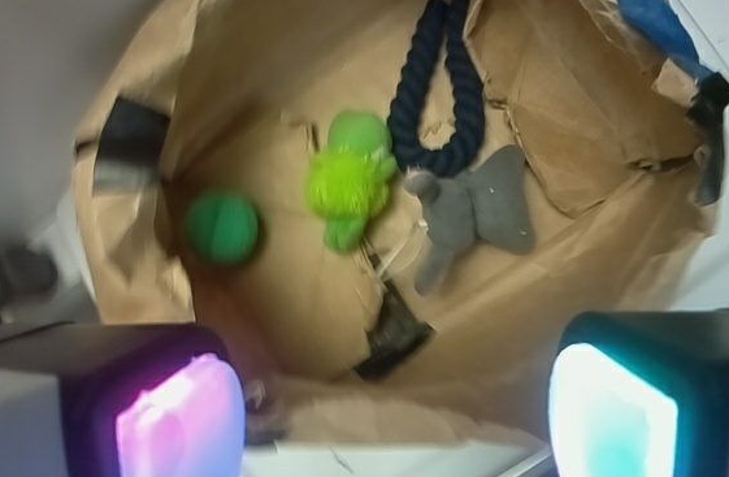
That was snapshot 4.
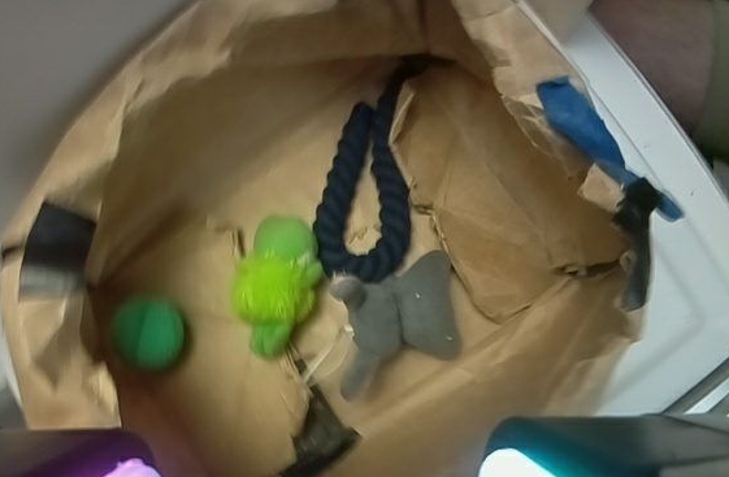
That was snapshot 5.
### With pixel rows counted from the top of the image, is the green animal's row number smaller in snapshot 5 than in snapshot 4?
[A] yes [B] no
B

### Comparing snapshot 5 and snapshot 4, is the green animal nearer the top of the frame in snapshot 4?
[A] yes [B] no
A

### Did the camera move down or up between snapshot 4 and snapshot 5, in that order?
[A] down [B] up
B

